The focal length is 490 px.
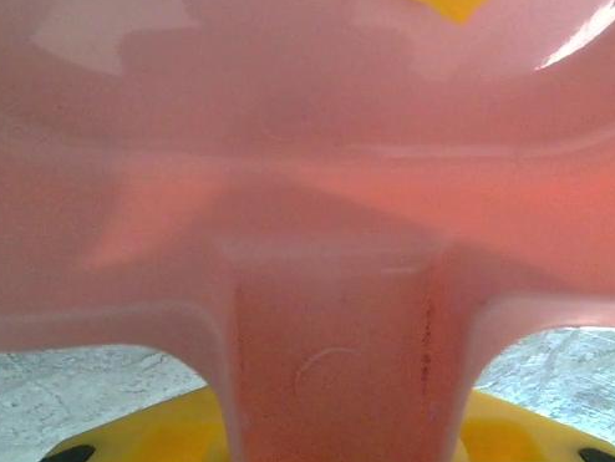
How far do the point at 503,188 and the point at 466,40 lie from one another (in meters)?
0.025

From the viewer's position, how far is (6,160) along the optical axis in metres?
0.069

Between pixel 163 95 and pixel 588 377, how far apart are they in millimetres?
133

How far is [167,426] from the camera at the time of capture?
7.3cm

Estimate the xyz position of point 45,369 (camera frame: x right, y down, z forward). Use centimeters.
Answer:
(-5.9, 3.1, 11.3)

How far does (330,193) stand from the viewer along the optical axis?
6.5 centimetres

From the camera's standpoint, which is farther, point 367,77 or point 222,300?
point 367,77

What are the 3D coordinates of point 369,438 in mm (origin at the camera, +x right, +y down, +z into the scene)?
(8, 26, 60)

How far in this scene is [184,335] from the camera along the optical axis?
49mm

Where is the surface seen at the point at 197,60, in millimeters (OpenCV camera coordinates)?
(-16, -26, 73)

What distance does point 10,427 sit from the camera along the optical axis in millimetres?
125

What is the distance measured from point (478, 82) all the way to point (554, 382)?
0.320ft

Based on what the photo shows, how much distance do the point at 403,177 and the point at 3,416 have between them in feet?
0.377

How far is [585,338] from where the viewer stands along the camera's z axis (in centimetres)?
12.3

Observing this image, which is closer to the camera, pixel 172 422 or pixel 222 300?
pixel 222 300

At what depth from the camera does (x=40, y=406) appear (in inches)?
4.75

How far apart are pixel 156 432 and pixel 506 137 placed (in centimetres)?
6.9

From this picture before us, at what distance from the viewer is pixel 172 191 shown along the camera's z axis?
0.066 meters

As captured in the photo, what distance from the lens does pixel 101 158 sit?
0.072 metres
